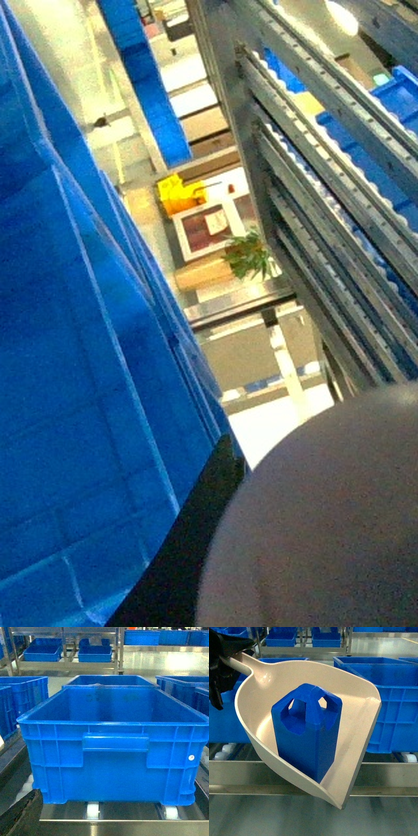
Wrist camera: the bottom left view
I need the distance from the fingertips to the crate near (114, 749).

218 millimeters

